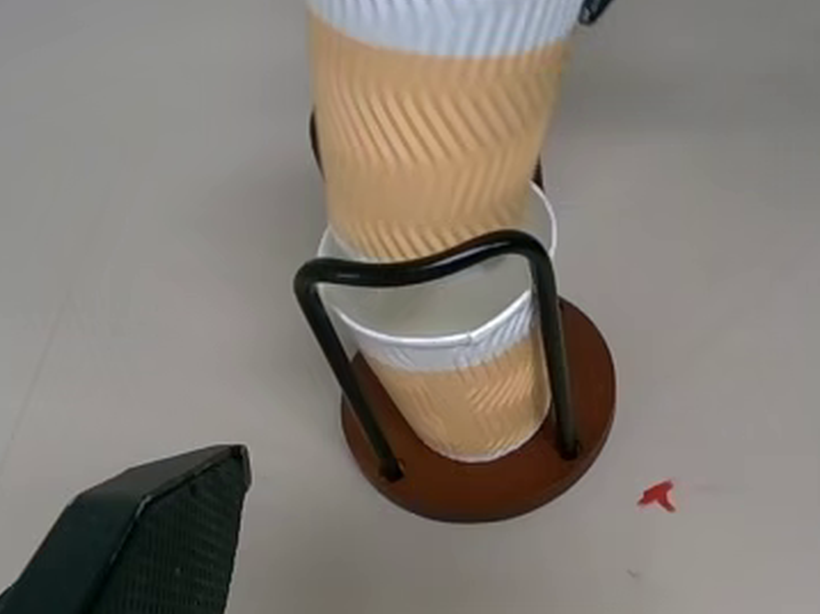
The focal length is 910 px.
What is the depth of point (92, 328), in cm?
39.9
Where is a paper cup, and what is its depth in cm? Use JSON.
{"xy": [443, 19], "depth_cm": 17.7}
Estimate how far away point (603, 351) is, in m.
0.338
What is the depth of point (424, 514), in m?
0.320
